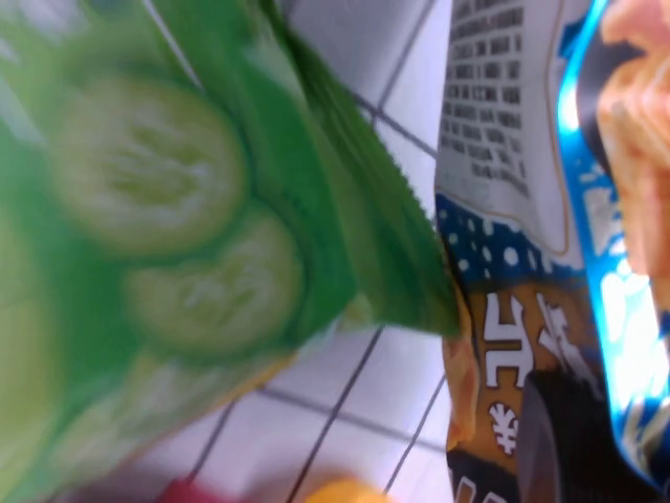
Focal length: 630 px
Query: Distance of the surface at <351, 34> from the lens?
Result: around 18.4 centimetres
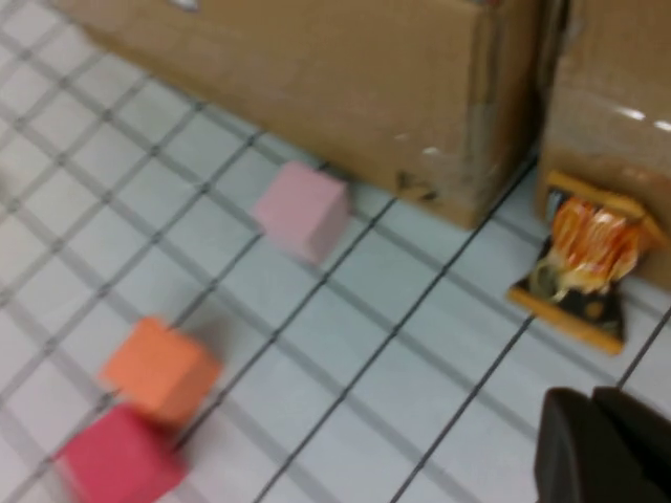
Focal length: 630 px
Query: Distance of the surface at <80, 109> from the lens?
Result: around 42.0 centimetres
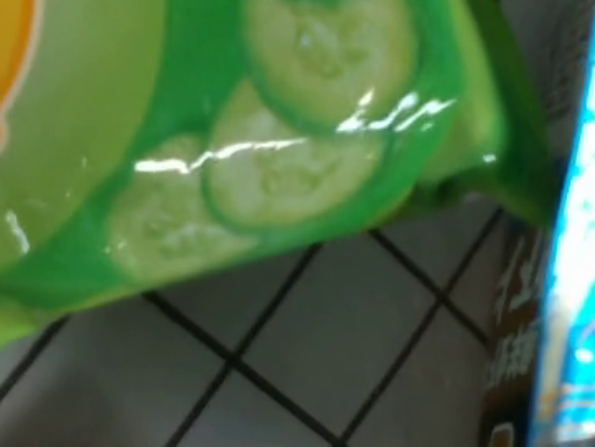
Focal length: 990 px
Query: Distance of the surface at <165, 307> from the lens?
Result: around 22.5 centimetres
